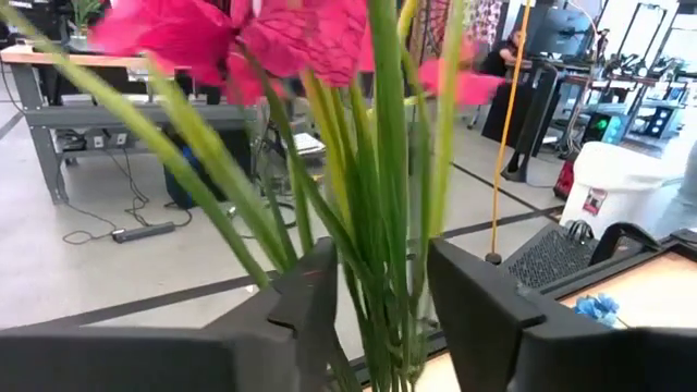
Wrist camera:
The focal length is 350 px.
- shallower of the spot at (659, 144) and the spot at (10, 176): The spot at (10, 176).
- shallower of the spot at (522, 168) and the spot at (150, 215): The spot at (150, 215).
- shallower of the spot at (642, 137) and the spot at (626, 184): The spot at (626, 184).
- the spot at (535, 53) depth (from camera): 3.71 metres.
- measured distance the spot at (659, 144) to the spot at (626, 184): 3.47 metres.
